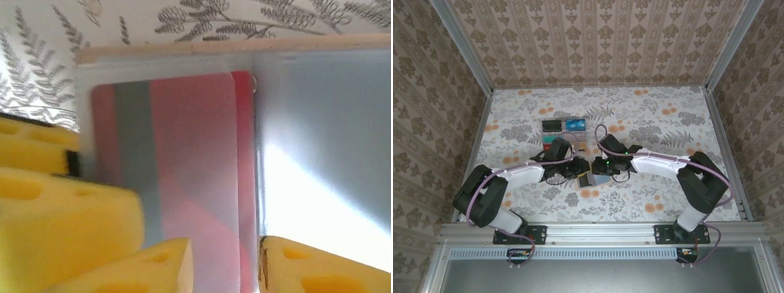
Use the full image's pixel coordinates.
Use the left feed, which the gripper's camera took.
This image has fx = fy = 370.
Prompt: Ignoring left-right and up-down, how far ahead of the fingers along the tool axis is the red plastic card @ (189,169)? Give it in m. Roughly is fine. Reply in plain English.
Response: The approach depth from the fingertips to the red plastic card @ (189,169) is about 0.02 m.

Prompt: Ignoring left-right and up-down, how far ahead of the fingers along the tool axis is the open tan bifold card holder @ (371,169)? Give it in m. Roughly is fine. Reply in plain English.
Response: The approach depth from the fingertips to the open tan bifold card holder @ (371,169) is about 0.02 m.

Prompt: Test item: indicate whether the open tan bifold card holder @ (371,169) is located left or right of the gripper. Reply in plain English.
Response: To center on the open tan bifold card holder @ (371,169), the arm must translate right.

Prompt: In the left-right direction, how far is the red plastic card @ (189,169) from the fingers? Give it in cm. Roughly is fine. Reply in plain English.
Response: The side-to-side move that centers the gripper on the red plastic card @ (189,169) is 1 cm left.

